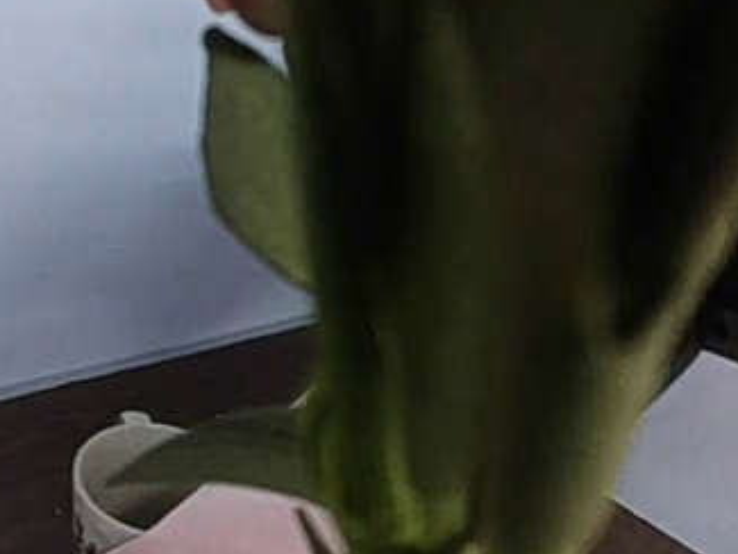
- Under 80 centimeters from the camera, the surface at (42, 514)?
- Yep
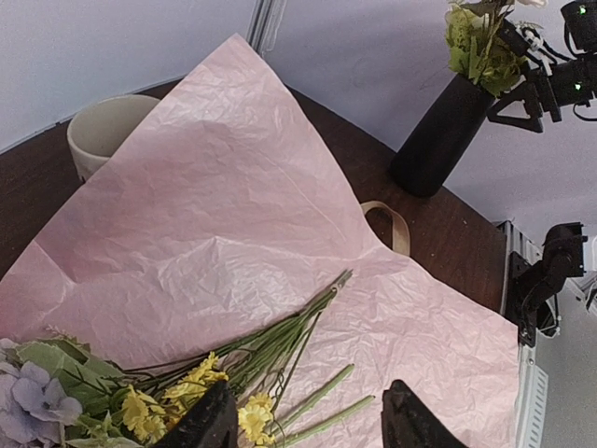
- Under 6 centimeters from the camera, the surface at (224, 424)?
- Nope
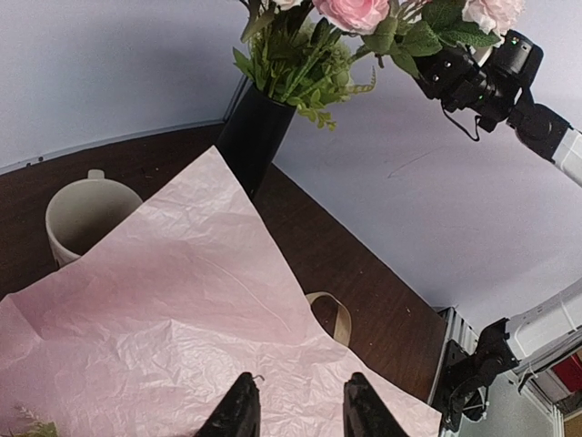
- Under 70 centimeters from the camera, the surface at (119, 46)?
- Yep
